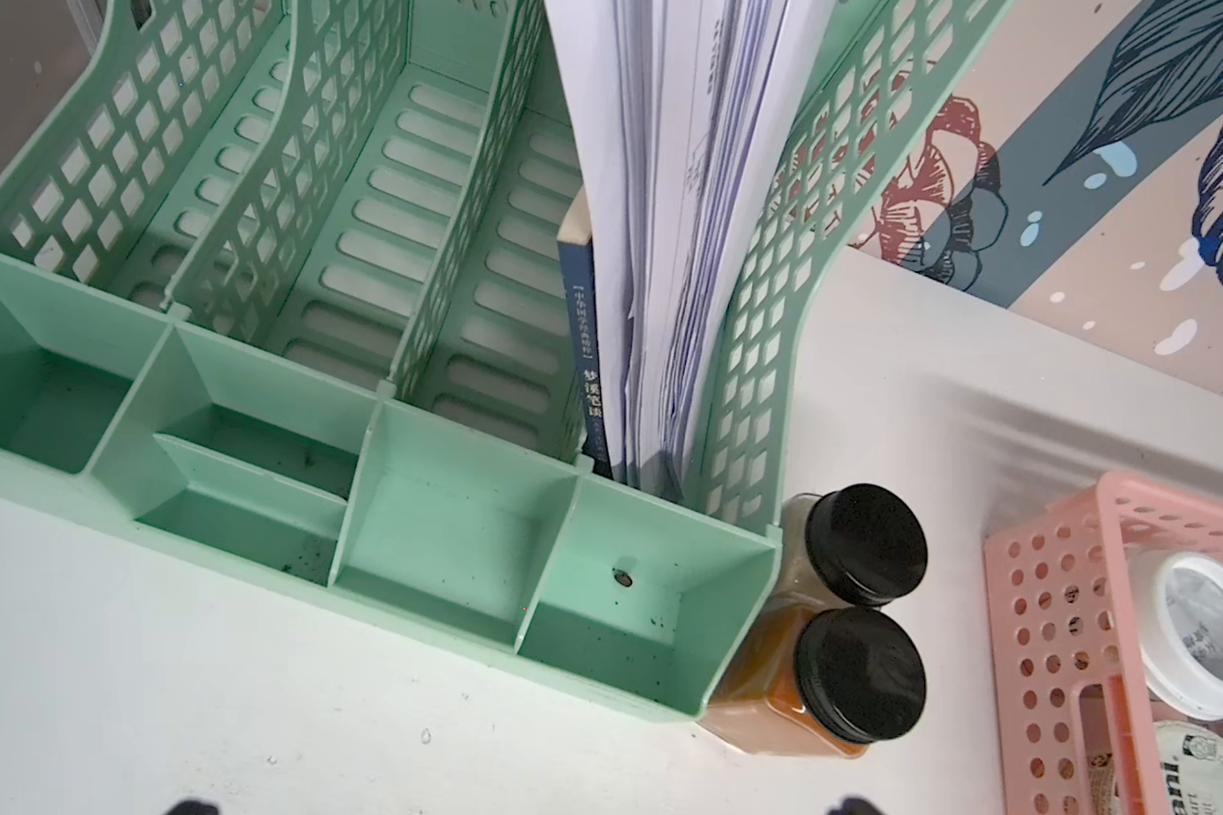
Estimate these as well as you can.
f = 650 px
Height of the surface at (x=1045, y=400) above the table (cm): 0.0
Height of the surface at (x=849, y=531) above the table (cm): 10.5
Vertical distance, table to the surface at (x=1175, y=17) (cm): 16.0
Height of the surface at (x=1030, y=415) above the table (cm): 0.0
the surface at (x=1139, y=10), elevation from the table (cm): 15.8
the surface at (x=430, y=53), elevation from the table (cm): 2.1
